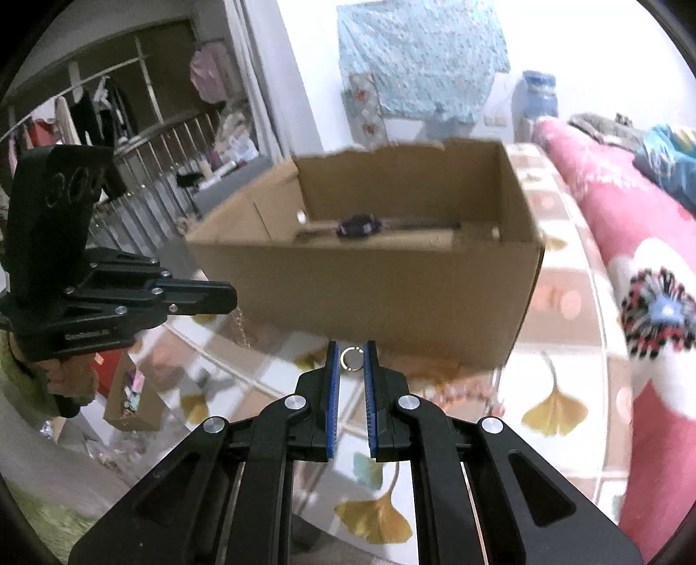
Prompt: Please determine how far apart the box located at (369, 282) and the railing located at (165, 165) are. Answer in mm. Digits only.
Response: 2813

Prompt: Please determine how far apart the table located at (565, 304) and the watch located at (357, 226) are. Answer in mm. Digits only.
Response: 258

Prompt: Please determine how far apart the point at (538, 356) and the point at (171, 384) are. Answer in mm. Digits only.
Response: 358

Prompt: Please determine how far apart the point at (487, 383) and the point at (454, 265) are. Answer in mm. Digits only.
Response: 104

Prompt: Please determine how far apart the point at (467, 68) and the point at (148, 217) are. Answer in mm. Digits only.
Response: 2965

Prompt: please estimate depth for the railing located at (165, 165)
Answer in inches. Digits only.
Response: 75.5

